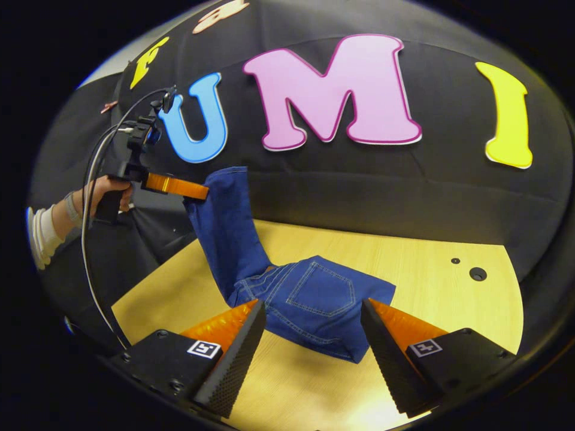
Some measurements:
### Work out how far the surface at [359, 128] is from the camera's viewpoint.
13.3 in

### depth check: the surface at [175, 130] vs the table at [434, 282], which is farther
the surface at [175, 130]

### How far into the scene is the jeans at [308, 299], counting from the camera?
13.4 in

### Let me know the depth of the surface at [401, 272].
15.2 in

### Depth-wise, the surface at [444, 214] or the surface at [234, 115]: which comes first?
the surface at [444, 214]

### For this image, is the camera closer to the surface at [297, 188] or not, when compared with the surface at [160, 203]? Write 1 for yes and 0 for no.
1

